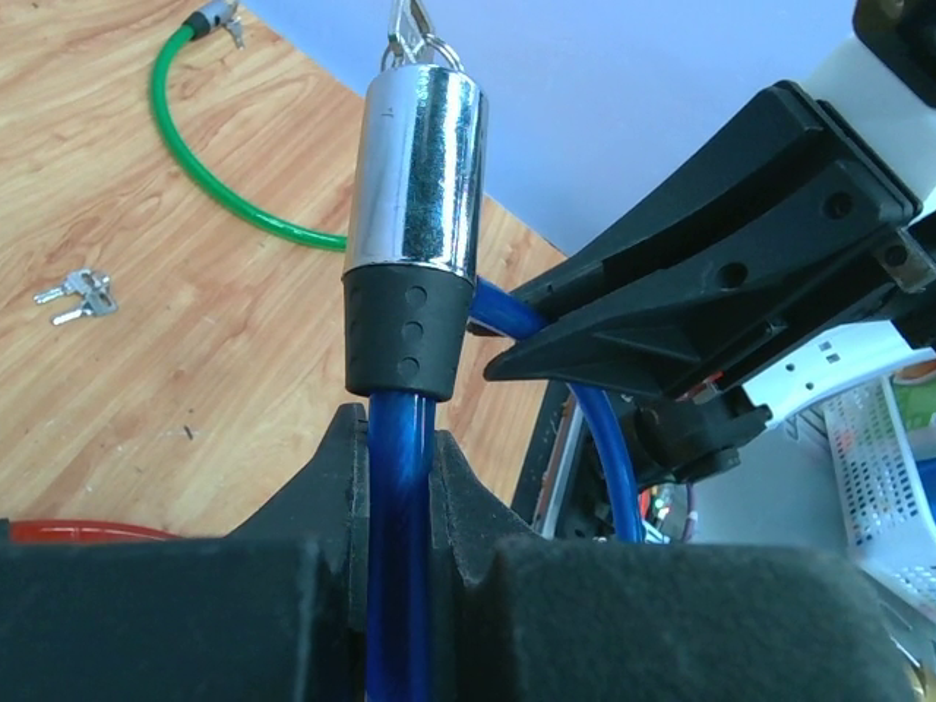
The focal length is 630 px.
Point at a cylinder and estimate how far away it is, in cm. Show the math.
Location: (423, 135)
Edges: (357, 164), (481, 176)
Apparent size = sqrt((481 - 357)^2 + (176 - 164)^2) = 125 px
Actual size: about 2.2 cm
Depth = focal length * actual size / apparent size = 630 * 2.2 / 125 = 11.1 cm
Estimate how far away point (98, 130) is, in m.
0.488
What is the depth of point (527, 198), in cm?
77.2
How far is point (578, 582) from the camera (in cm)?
3.4
